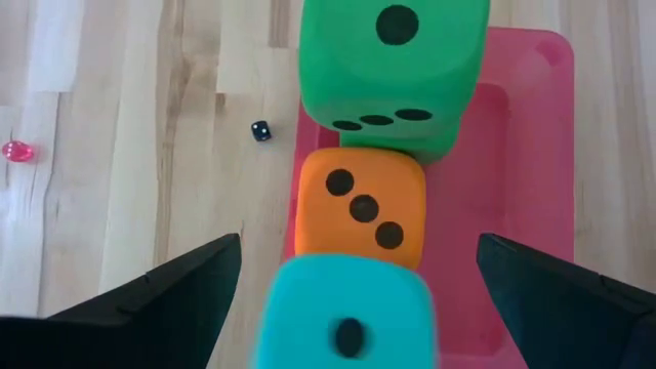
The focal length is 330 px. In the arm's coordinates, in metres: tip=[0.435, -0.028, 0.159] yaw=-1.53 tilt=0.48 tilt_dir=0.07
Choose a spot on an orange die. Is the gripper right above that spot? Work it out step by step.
Orange die: pixel (359, 209)
Where the gripper would land: (351, 240)
Gap right in the image ≈ 0.005 m
Gap up in the image ≈ 0.019 m
Image right, in the arm's axes = (cos(yaw), sin(yaw)) = (cos(-1.53), sin(-1.53)) = (0.041, -0.999)
Image up, in the arm's axes = (-sin(yaw), cos(yaw)) = (0.999, 0.041)
Move = gap right * image right + gap up * image up = 0.005 * (0.041, -0.999) + 0.019 * (0.999, 0.041) = (0.019, -0.004) m
Goal = tip + move = (0.435, -0.028) + (0.019, -0.004) = (0.454, -0.032) m
Length of the move = sqrt(0.019^2 + (-0.004)^2) = 0.019 m
Lined up (within 0.02 m)? 0.019 < 0.02, so yes
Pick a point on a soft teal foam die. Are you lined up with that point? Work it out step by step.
Soft teal foam die: pixel (343, 312)
Where the gripper would land: (351, 240)
Gap right in the image ≈ -0.006 m
Gap up in the image ≈ -0.030 m
Image right, in the arm's axes = (cos(yaw), sin(yaw)) = (cos(-1.53), sin(-1.53)) = (0.041, -0.999)
Image up, in the arm's axes = (-sin(yaw), cos(yaw)) = (0.999, 0.041)
Move = gap right * image right + gap up * image up = -0.006 * (0.041, -0.999) + (-0.030) * (0.999, 0.041) = (-0.030, 0.005) m
Goal = tip + move = (0.435, -0.028) + (-0.030, 0.005) = (0.405, -0.023) m
Length of the move = sqrt((-0.030)^2 + 0.005^2) = 0.030 m
Lined up (within 0.02 m)? 0.030 >= 0.02, so no
